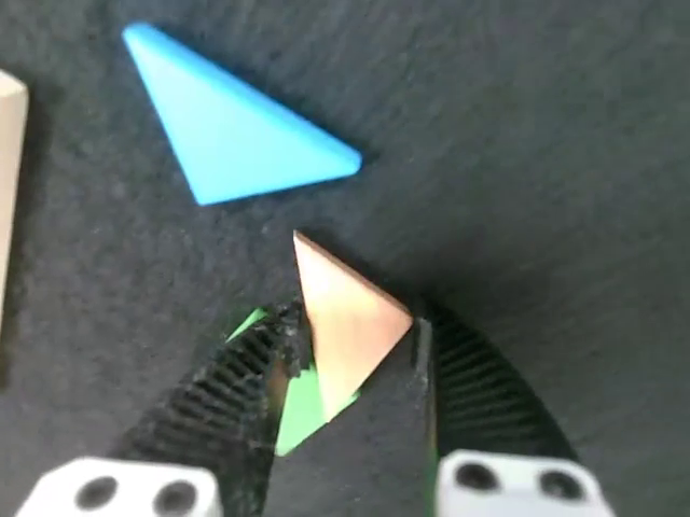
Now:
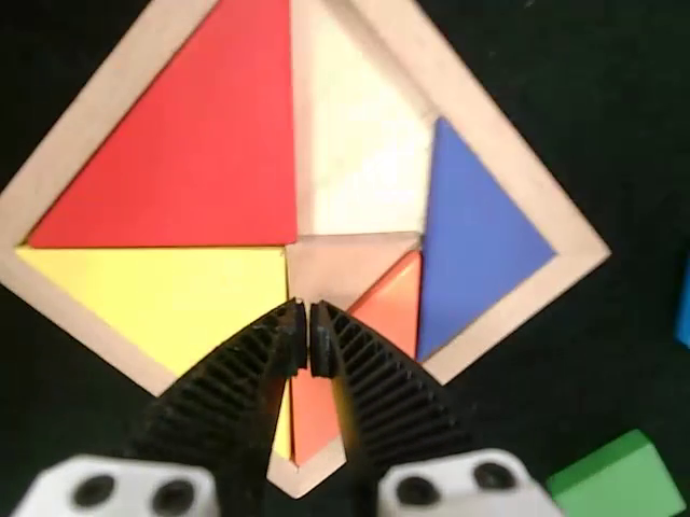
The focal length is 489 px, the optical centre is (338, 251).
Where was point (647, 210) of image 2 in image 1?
[87, 25]
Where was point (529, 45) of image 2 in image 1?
out of view
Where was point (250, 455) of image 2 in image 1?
on the gripper
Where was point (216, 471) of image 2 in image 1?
on the gripper
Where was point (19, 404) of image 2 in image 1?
out of view
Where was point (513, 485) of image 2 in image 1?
on the gripper
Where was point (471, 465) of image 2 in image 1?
on the gripper
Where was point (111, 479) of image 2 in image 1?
on the gripper
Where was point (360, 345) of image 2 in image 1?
on the gripper
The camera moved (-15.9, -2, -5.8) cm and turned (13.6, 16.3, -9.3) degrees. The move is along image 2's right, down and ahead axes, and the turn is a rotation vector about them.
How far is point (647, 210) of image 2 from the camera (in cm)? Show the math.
In image 1: (87, 25)
Lens distortion: small
Without the rotation = (87, 25) rotated by (-13.6, -16.3, 9.3) degrees = (-48, 73)
Disparity in x = -48 - 647 = -695 px
Pixels from centre = -48 - 338 = -386 px
Depth = (focal length * move right - pixels from centre * move ahead) / disparity = (489 * (-15.9) - (-386) * (-5.8)) / (-695) = (-7775.1 - 2238.8) / (-695) = -10013.9 / (-695) = 14.4 cm
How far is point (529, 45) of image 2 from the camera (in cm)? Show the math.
In image 1: out of view, so can't triangulate
Depth by eye ~ 12.8 cm
